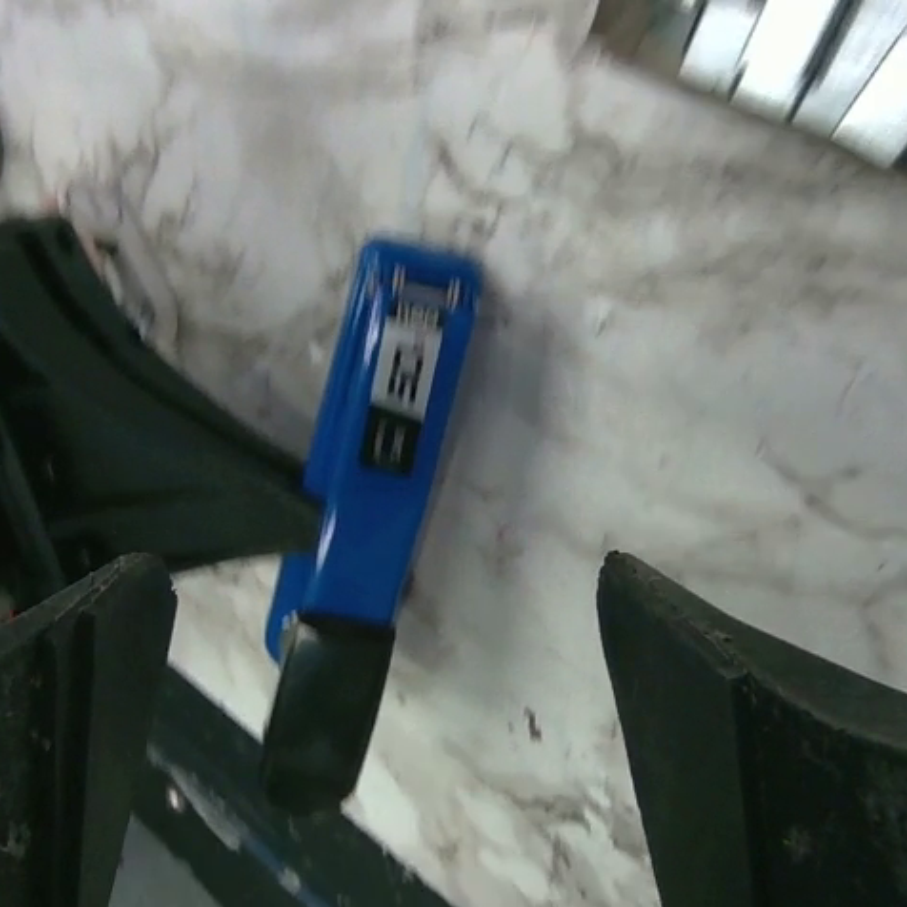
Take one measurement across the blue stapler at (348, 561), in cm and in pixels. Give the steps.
Physical span: about 15.0 cm
Edges: (286, 808), (427, 248)
Span in the image = sqrt((427 - 286)^2 + (808 - 248)^2) = 577 px
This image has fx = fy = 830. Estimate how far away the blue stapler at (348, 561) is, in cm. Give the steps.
Depth = focal length * physical span / span in the image = 830 * 15.0 / 577 = 21.6 cm
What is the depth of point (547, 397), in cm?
21.1
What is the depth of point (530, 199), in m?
0.200
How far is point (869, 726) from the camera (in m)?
0.069
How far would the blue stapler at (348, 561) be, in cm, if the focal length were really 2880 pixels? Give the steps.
Depth = focal length * physical span / span in the image = 2880 * 15.0 / 577 = 74.9 cm
